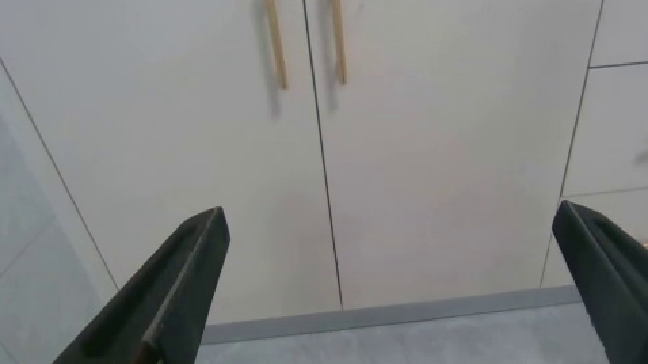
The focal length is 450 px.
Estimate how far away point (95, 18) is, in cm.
55.2
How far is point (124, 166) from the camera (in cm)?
67.0
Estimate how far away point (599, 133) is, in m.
0.74
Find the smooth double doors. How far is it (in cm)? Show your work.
Location: (443, 151)
Endpoints: (52, 156), (565, 156)
Size in the image = 565 - 52 = 513 px
Real size ≈ 81.2 cm
Distance = focal length * real size / size in the image = 450 * 81.2 / 513 = 71.2 cm
